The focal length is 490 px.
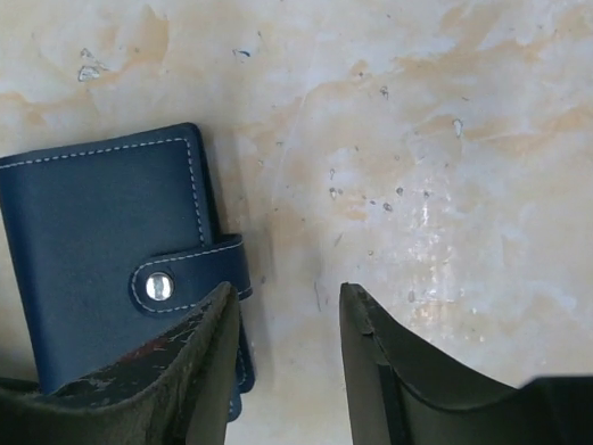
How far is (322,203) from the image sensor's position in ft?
0.610

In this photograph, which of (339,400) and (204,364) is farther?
(339,400)

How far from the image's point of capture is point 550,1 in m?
0.178

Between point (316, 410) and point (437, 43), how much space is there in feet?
0.482

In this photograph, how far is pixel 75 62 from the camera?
18.4 cm

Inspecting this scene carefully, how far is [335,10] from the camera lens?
7.10 inches

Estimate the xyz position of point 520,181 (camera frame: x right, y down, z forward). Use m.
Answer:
(0.085, -0.015, 0.184)

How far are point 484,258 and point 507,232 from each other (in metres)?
0.013

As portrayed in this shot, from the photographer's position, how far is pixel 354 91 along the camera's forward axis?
18.3 cm

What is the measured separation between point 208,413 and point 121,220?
9.3 cm

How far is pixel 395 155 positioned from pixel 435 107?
0.023 m

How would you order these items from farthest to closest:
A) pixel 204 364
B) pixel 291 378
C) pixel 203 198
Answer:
pixel 291 378
pixel 203 198
pixel 204 364

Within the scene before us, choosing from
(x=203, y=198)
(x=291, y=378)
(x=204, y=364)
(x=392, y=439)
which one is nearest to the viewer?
(x=392, y=439)

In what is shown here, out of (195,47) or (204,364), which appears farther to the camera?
(195,47)

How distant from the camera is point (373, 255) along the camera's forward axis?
187mm

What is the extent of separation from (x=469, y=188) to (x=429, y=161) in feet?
0.060

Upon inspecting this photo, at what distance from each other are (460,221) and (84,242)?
5.37 inches

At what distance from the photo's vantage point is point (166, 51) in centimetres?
18.3

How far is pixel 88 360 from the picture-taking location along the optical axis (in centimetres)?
17.5

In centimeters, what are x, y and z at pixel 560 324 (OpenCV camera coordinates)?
(10.2, 4.0, 18.8)

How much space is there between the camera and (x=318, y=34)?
18.1 centimetres

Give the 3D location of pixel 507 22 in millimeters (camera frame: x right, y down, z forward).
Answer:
(78, -74, 179)

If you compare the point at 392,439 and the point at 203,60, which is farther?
the point at 203,60
